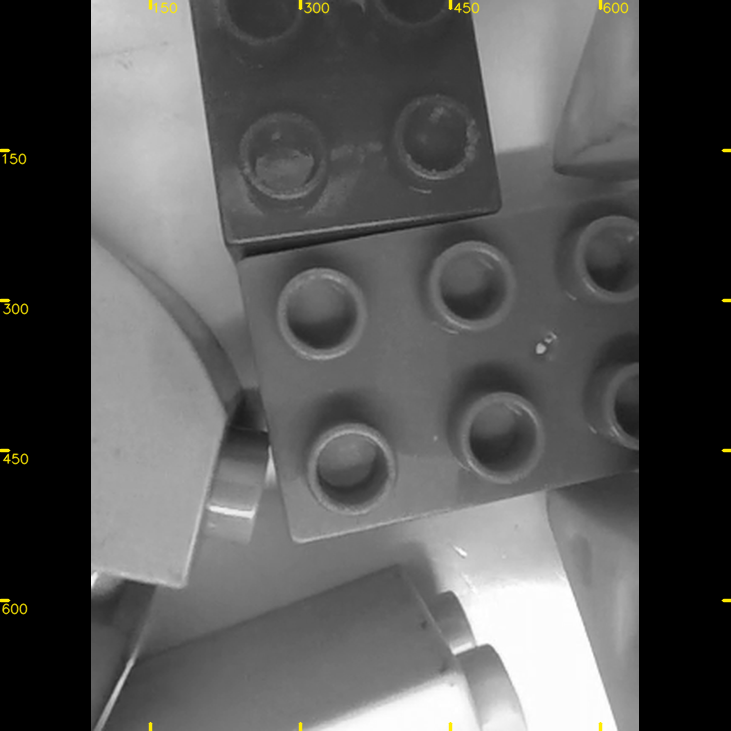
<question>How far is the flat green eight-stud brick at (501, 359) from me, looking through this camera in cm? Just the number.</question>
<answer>7.4</answer>
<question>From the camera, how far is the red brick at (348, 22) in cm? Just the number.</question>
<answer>7.0</answer>
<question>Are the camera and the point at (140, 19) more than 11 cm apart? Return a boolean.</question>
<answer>False</answer>
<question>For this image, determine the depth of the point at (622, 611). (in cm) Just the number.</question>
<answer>7.4</answer>
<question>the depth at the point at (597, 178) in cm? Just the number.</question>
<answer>9.4</answer>
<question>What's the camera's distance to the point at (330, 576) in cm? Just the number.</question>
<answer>9.1</answer>
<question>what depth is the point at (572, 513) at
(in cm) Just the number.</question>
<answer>8.4</answer>
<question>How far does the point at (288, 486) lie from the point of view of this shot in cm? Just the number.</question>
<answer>7.2</answer>
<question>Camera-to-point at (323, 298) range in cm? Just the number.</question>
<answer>7.2</answer>
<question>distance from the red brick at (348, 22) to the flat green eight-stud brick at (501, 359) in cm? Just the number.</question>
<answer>4.0</answer>
